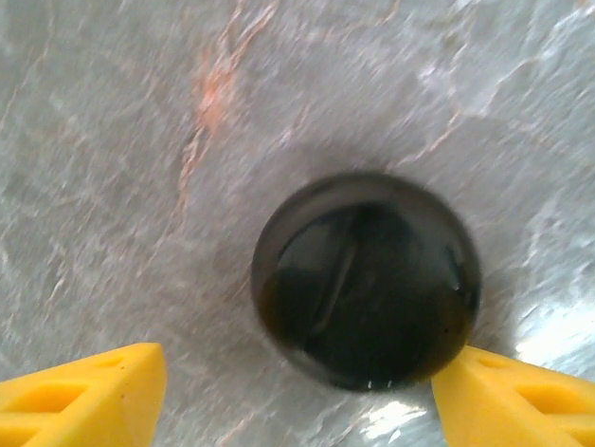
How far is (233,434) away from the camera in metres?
0.107

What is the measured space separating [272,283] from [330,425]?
0.169ft

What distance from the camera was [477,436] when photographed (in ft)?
0.236

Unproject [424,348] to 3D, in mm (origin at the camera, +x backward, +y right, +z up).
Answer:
(-72, 25, -24)

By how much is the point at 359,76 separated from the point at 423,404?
0.277 ft

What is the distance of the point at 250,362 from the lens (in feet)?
0.337

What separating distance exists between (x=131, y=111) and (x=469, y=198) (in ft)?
0.291

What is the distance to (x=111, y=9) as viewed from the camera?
9.5cm

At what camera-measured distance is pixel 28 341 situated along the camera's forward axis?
0.113 metres

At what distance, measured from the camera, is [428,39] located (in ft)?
0.278

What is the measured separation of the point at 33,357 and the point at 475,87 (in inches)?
5.72

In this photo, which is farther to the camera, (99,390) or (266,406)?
(266,406)

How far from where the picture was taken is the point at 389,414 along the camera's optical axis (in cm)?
9.9

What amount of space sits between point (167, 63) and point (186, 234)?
0.045m

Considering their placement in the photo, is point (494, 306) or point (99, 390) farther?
point (494, 306)

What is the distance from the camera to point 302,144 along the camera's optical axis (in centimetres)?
9.2

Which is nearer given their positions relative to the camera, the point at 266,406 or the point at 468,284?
the point at 468,284

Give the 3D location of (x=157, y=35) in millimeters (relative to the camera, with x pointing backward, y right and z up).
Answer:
(-94, -36, 48)

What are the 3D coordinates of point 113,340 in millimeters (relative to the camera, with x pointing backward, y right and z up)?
(-108, -54, -34)

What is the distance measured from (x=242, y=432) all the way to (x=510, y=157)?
10.1cm

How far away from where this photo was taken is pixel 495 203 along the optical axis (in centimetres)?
8.7
